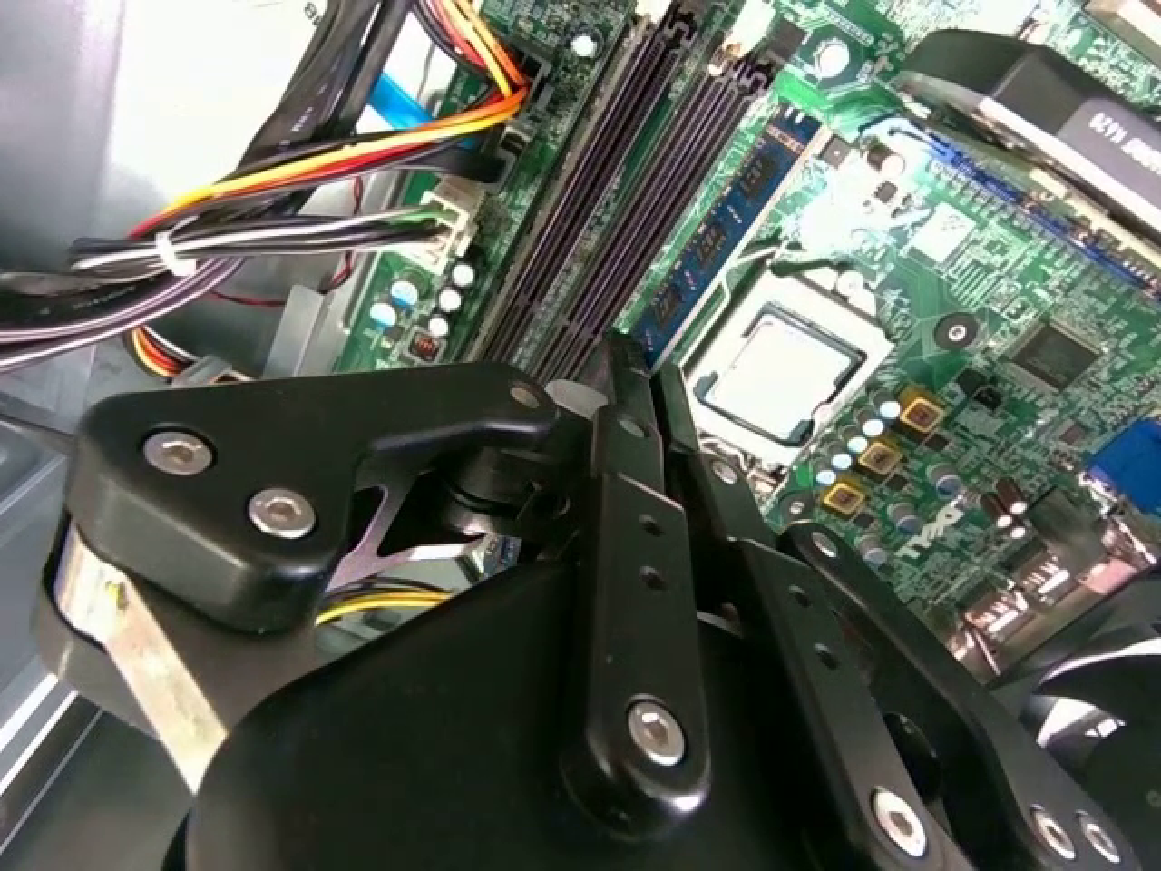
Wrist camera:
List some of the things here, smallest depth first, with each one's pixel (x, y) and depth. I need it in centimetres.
- multicolored cable bundle: [187, 251], 14.9 cm
- green motherboard: [1014, 356], 20.8 cm

